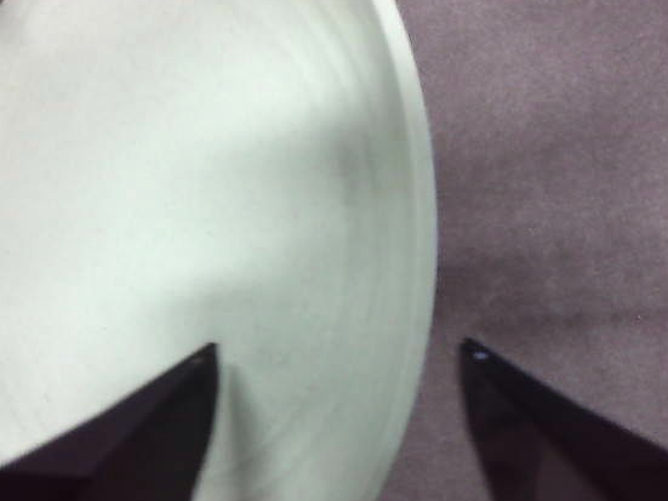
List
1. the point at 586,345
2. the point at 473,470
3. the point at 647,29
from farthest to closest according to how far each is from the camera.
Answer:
1. the point at 473,470
2. the point at 586,345
3. the point at 647,29

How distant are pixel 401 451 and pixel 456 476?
3.7cm

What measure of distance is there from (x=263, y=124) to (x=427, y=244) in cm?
6.1

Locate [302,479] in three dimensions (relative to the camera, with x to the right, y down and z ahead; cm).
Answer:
(-0.7, 5.1, 12.2)

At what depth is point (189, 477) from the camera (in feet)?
0.368

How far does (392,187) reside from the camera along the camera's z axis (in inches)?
4.40

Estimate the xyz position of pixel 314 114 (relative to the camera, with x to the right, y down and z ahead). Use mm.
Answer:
(-5, -32, 131)

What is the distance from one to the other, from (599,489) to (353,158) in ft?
0.259

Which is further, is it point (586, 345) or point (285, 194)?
point (586, 345)

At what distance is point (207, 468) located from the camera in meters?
0.138

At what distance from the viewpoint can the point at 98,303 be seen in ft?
0.491

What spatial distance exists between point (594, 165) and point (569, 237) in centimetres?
3.5

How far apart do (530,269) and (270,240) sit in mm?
180

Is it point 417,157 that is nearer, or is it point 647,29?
point 417,157

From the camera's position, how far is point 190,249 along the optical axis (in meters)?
0.144

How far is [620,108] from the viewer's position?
24.6cm

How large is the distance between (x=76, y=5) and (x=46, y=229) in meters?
0.061

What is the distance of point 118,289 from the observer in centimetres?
14.9

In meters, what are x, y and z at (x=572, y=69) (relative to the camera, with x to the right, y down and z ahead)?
(0.112, -0.085, 0.258)

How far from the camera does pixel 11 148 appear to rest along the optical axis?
0.517 feet

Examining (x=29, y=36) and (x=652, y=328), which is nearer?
(x=29, y=36)

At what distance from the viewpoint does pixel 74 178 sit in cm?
15.3

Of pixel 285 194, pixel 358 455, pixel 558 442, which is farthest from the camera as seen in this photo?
pixel 285 194
